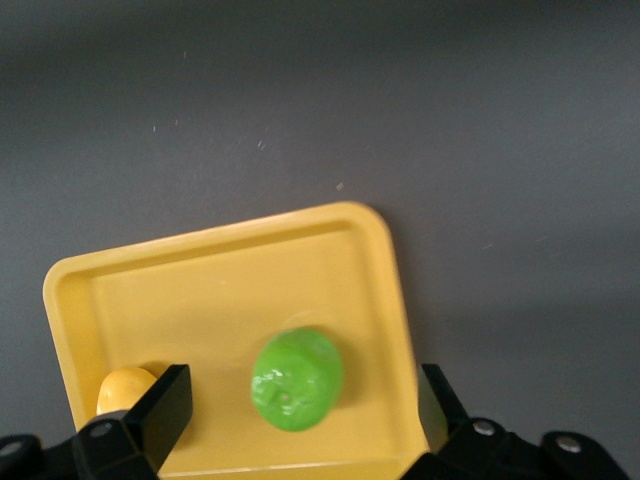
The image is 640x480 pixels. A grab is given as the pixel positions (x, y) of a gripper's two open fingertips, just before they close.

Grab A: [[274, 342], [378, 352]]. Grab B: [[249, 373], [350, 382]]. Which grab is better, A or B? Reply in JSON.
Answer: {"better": "B", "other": "finger_hits_object"}

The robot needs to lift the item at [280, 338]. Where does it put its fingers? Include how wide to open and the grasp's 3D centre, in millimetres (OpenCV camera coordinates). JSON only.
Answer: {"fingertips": [[248, 351], [349, 402]], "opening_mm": 89, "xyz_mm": [-19, 107, 305]}

